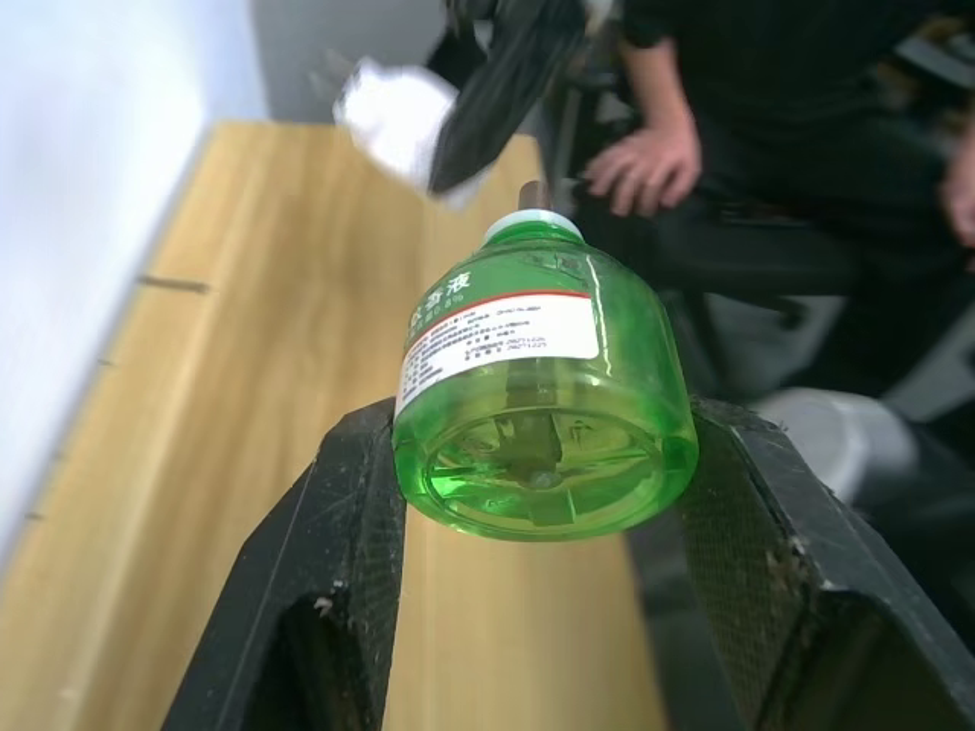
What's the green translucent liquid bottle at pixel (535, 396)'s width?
About 4.0 cm
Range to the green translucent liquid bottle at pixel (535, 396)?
About 7.2 cm
